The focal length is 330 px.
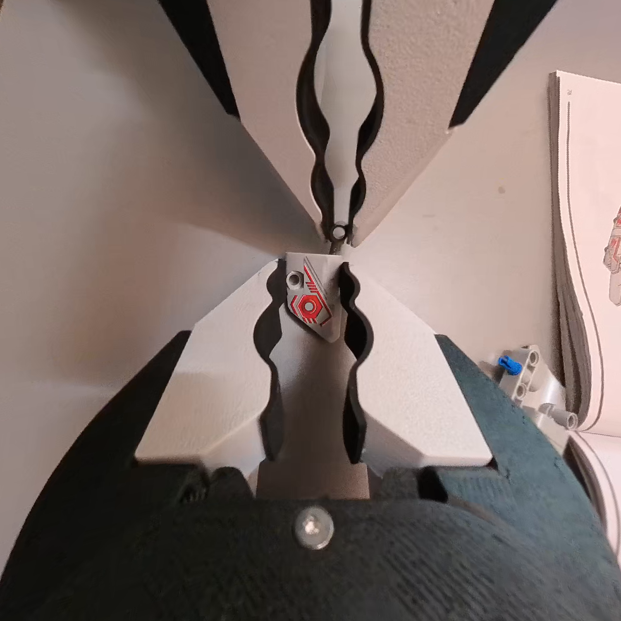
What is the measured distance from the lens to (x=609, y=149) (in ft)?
0.58

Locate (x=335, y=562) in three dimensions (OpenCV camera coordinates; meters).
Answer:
(0.004, 0.035, 0.048)

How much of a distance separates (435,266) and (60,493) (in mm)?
155

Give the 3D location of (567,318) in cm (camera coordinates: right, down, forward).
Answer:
(12.3, 0.3, 15.8)

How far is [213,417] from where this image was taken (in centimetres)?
7.1

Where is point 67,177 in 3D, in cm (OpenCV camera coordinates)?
(-11.3, -6.3, 15.3)

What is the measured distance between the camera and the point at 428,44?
0.07 metres

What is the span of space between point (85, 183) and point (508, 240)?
0.21 metres

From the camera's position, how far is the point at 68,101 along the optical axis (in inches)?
6.26

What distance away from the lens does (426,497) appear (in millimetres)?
66

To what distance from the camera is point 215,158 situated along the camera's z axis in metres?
0.16

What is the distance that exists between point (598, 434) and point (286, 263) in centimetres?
16.0

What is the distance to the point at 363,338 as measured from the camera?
99 millimetres

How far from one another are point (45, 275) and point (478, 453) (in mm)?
174

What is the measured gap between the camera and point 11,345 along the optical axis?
141mm

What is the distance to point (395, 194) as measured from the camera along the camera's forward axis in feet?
0.36

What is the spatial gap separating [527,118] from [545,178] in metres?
0.04
